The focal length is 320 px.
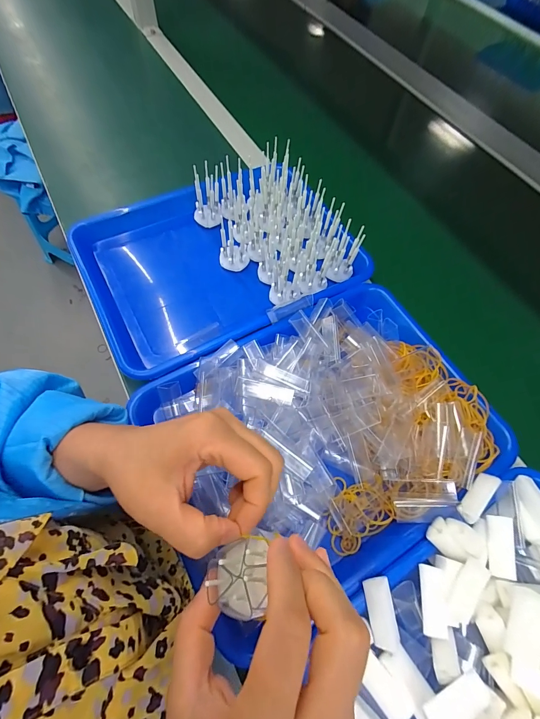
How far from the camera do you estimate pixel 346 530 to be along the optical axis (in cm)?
29.4

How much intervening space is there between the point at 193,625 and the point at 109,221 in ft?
1.48

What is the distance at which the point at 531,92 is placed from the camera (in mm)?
1078

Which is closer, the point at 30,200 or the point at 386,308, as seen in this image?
the point at 386,308

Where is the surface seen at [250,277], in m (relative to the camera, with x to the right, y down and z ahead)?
(-0.026, -0.109, 0.424)

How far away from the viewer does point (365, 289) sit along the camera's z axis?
1.291 feet

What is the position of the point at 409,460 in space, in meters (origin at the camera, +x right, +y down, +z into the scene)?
(0.137, 0.100, 0.314)

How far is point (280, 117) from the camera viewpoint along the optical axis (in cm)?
100.6

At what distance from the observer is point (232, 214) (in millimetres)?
457

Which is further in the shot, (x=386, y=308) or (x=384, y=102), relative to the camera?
(x=384, y=102)

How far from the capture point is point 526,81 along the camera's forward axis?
3.512 ft

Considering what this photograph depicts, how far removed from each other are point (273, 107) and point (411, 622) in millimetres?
1247

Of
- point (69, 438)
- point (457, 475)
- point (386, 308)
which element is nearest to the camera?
point (69, 438)

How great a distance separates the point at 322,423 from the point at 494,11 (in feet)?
4.61

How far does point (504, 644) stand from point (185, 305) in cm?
43.7

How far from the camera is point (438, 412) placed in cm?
31.7

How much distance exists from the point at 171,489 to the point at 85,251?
37.1 centimetres

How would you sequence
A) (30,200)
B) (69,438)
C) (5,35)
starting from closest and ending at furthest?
(69,438) < (30,200) < (5,35)

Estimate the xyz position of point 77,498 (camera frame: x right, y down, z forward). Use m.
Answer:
(-0.143, 0.103, 0.237)

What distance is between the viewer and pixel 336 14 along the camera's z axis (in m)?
0.94

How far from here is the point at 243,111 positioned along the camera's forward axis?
0.99m

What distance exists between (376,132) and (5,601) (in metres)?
1.55

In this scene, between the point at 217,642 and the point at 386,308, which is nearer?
the point at 217,642
